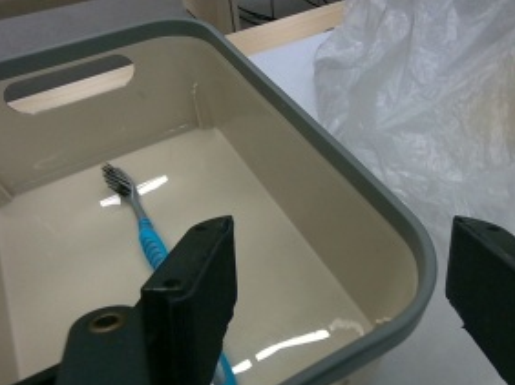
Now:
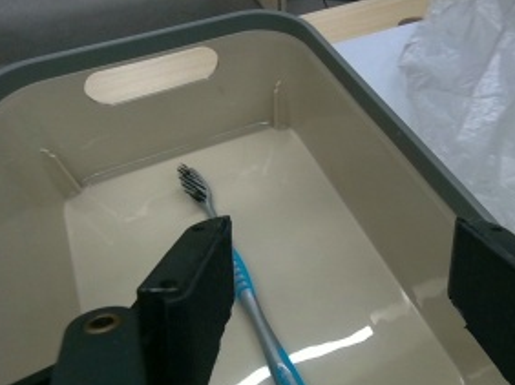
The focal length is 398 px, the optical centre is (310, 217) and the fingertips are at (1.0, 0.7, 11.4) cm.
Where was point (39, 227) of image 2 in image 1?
out of view
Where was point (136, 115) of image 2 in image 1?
[58, 123]
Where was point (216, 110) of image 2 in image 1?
[139, 114]
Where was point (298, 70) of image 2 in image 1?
[211, 72]
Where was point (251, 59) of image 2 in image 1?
[166, 64]
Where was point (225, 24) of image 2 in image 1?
[136, 32]
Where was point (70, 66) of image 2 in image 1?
out of view
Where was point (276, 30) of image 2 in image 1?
[186, 35]
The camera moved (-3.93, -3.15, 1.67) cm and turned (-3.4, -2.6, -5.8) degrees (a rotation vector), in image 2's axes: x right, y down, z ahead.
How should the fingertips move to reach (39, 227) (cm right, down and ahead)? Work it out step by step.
Same point in image 1: out of view, so can't triangulate
Depth by eye ~ 22.1 cm
Right of the camera ~ -15.2 cm
Down from the camera ~ 0.5 cm
From the fingertips = (right, down, depth) - fingertips = (-15.2, 0.5, 22.1) - (1.0, 0.7, 11.4) = (-16.2, -0.2, 10.7) cm
Between the fingers? no
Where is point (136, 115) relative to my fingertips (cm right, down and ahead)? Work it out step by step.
Same point in image 1: (58, 123)
Lens distortion: small
Corrected for the turn = (58, 123) rotated by (3.4, 2.6, 5.8) degrees = (90, 77)
Shift in x = 90 - 136 = -46 px
Pixels from centre = 90 - 310 = -220 px
Depth = (focal length * move right - pixels from centre * move ahead) / shift = (398 * (-3.93) - (-220) * 1.67) / (-46) = (-1564.14 - (-367.4)) / (-46) = -1196.74 / (-46) = 26.0 cm
Right of the camera = (x - centre x) * depth / focal length = (136 - 310) * 26.0 / 398 = -11.4 cm
Down from the camera = (y - centre y) * depth / focal length = (115 - 217) * 26.0 / 398 = -6.7 cm
From the fingertips = (right, down, depth) - fingertips = (-11.4, -6.7, 26.0) - (1.0, 0.7, 11.4) = (-12.4, -7.4, 14.6) cm
Between the fingers? no
